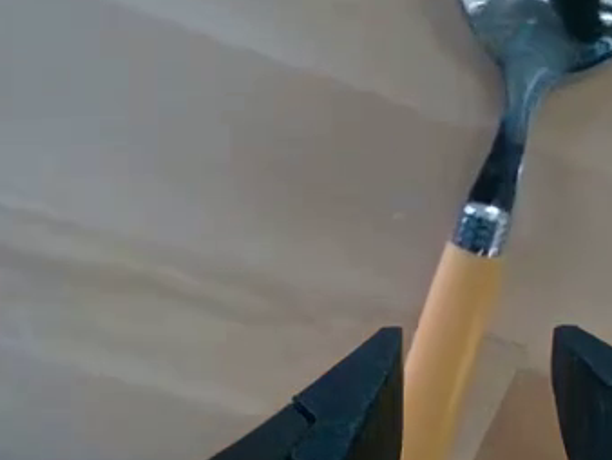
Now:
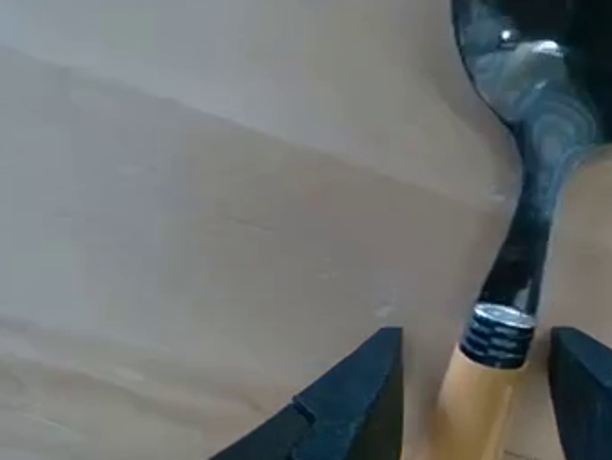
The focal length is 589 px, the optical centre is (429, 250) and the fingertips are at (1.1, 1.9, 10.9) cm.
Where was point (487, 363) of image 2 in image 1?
[473, 250]
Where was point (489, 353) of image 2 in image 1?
[475, 242]
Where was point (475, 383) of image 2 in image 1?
[462, 270]
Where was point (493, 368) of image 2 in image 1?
[477, 255]
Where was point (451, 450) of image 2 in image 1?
[439, 333]
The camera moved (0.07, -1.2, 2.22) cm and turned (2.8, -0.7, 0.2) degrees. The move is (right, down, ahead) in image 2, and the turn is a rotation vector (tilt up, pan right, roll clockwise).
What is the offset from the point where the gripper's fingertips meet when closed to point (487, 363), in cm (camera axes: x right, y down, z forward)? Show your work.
In image 1: (473, 250)
Lens distortion: small
With the camera's turn undone = (473, 250) rotated by (-2.8, 0.7, -0.2) degrees = (480, 279)
Disparity in y = 279 - 363 = -84 px
Pixels from centre = 279 - 250 = 29 px
Depth = (focal length * move down - pixels from centre * move ahead) / disparity = (589 * (-1.2) - 29 * 2.22) / (-84) = (-706.8 - 64.38) / (-84) = -771.18 / (-84) = 9.2 cm
Right of the camera = (x - centre x) * depth / focal length = (487 - 429) * 9.2 / 589 = 0.9 cm
Down from the camera = (y - centre y) * depth / focal length = (363 - 250) * 9.2 / 589 = 1.8 cm
From the fingertips = (right, down, depth) - fingertips = (0.9, 1.8, 9.2) - (1.1, 1.9, 10.9) = (-0.2, -0.1, -1.7) cm
Between the fingers? yes
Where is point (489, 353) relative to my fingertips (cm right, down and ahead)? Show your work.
In image 1: (475, 242)
Lens distortion: small
With the camera's turn undone = (475, 242) rotated by (-2.8, 0.7, -0.2) degrees = (482, 271)
Disparity in y = 271 - 353 = -82 px
Pixels from centre = 271 - 250 = 21 px
Depth = (focal length * move down - pixels from centre * move ahead) / disparity = (589 * (-1.2) - 21 * 2.22) / (-82) = (-706.8 - 46.62) / (-82) = -753.42 / (-82) = 9.2 cm
Right of the camera = (x - centre x) * depth / focal length = (489 - 429) * 9.2 / 589 = 0.9 cm
Down from the camera = (y - centre y) * depth / focal length = (353 - 250) * 9.2 / 589 = 1.6 cm
From the fingertips = (right, down, depth) - fingertips = (0.9, 1.6, 9.2) - (1.1, 1.9, 10.9) = (-0.2, -0.3, -1.7) cm
Between the fingers? yes
